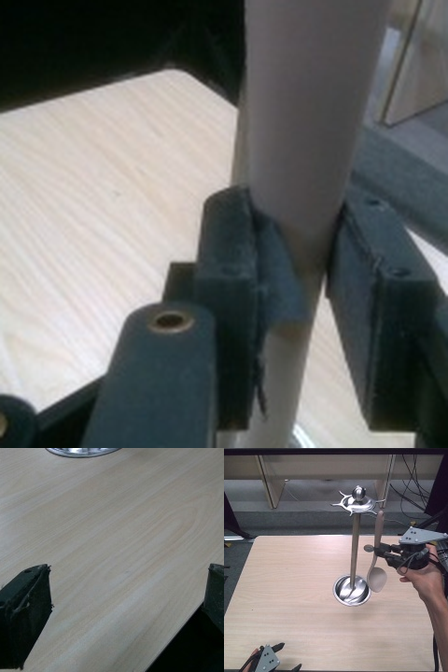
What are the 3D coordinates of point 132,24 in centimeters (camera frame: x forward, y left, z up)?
(86.0, 14.2, 31.2)

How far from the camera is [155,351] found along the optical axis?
6.6 cm

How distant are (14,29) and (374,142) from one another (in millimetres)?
1588

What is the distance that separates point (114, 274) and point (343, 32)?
1.395ft

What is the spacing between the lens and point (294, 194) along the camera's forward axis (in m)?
0.087

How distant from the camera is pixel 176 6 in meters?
0.903

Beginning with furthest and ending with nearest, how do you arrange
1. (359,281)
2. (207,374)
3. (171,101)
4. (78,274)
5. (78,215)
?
(171,101) → (78,215) → (78,274) → (359,281) → (207,374)

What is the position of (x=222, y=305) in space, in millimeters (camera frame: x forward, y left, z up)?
(75, 0, -11)

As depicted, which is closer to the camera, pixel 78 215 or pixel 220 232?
pixel 220 232

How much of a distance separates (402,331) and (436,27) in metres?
2.051

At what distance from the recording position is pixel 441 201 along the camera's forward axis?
1864mm

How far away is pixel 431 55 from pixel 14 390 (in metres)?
2.040

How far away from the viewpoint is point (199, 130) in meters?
0.649

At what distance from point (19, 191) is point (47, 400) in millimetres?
228

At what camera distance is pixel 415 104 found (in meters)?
2.188

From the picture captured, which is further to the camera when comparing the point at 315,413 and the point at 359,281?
the point at 315,413

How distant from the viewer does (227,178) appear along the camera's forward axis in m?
0.586

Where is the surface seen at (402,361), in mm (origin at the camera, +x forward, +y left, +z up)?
(77, -25, -19)

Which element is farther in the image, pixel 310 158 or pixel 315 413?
pixel 315 413

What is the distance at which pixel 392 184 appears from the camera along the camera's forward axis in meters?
1.909

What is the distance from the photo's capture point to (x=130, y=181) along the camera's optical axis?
56.7 centimetres

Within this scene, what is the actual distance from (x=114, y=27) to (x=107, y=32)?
1.6 cm

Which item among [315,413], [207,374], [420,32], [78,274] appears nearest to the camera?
[207,374]
